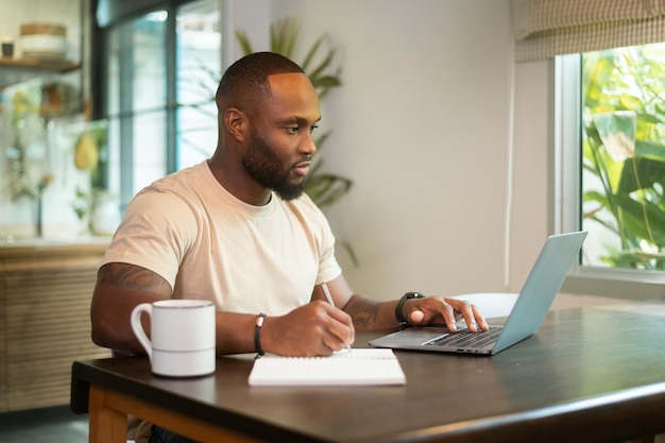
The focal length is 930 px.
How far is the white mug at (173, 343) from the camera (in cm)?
140.5
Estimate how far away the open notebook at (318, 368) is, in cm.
139.7
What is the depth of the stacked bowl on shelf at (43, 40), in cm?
370.3
